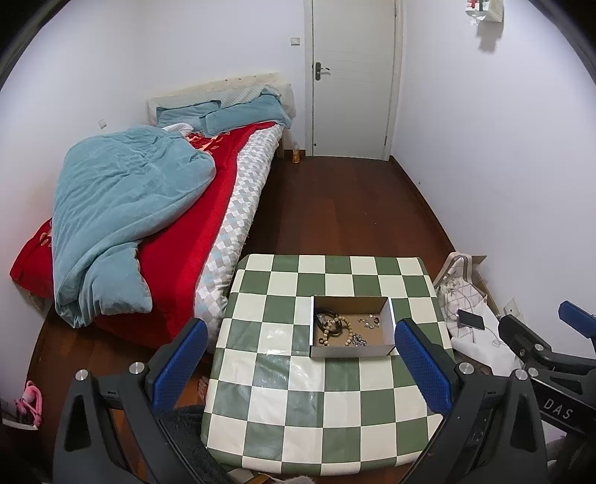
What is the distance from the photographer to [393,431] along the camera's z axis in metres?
0.323

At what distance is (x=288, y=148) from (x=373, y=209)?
1.201 m

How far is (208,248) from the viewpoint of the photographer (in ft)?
2.111

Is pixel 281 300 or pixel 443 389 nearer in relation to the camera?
pixel 443 389

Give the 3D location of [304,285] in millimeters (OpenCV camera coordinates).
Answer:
(12, 85, 593)

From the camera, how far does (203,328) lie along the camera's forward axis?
10.8 cm

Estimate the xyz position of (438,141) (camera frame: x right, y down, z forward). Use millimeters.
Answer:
(976, -783, 1251)

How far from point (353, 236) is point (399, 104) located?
157.7 cm

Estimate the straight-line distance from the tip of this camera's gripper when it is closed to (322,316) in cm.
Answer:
41.2

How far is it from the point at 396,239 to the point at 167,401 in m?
1.471

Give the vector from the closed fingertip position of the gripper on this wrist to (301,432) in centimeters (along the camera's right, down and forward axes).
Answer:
(0.3, 30.9, 20.6)

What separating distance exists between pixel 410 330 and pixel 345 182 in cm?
192.7

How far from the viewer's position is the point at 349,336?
0.482 metres

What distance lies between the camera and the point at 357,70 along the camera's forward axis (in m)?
1.587

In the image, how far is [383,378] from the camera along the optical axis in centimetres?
41.0

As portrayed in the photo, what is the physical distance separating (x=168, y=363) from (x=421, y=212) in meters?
1.867

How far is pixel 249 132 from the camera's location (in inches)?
56.97

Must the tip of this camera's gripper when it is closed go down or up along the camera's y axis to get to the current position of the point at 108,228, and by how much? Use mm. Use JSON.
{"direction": "up", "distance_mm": 107}

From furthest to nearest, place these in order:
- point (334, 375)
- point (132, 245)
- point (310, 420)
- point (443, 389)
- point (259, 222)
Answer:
1. point (259, 222)
2. point (132, 245)
3. point (334, 375)
4. point (310, 420)
5. point (443, 389)

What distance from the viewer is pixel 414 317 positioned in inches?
20.13

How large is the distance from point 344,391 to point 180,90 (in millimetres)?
2668

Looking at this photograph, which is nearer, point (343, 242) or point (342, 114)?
point (343, 242)

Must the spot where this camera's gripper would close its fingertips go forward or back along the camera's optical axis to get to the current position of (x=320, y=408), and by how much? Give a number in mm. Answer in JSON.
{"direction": "forward", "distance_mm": 243}

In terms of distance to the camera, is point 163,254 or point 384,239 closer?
point 163,254

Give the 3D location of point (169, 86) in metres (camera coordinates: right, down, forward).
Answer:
(-1.358, -1.729, 1.619)

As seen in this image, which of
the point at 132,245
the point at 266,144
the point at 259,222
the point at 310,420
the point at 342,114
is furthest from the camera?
the point at 342,114

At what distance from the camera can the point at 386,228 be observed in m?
1.443
